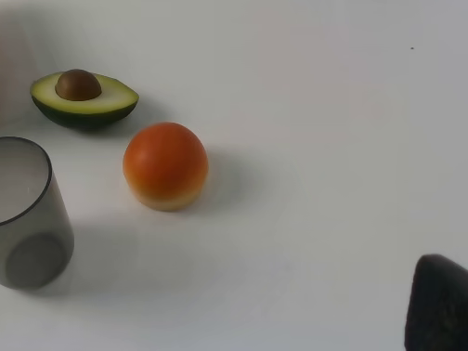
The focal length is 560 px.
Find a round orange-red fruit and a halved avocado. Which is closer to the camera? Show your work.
Round orange-red fruit: at (165, 160), depth ≈ 41.4 cm
Halved avocado: at (95, 113), depth ≈ 47.3 cm
Compare the depths: 41.4 < 47.3
Closer: round orange-red fruit
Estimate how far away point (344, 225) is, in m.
0.43
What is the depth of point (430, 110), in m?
0.50
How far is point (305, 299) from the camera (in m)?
0.39
